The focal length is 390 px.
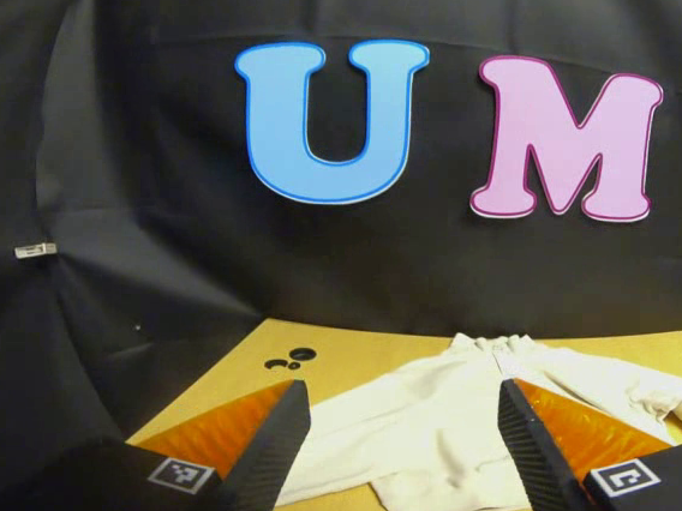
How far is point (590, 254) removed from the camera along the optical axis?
0.620 m

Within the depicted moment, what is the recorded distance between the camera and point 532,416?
11.3 cm

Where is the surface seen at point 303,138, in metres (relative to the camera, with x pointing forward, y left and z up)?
(0.646, 0.072, 0.230)

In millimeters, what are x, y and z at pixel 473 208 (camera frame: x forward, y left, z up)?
(635, -230, 92)

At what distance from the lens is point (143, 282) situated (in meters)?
0.806

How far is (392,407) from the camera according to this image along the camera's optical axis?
0.581 meters

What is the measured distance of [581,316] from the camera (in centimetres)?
69.3

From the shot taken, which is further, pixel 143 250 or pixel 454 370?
pixel 143 250

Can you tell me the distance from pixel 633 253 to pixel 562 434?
70.4cm

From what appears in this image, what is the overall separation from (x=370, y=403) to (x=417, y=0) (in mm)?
783

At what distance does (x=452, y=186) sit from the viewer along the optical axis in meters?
0.629

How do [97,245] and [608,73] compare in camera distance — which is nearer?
[608,73]

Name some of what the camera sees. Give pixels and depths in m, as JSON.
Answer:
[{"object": "garment", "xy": [420, 436], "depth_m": 0.496}]

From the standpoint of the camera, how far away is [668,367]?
53.4cm

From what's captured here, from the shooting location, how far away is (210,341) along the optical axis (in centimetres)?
90.1

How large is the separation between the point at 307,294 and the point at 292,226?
0.185 meters

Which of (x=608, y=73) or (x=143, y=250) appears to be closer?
(x=608, y=73)

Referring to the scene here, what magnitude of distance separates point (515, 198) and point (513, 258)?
0.136 metres
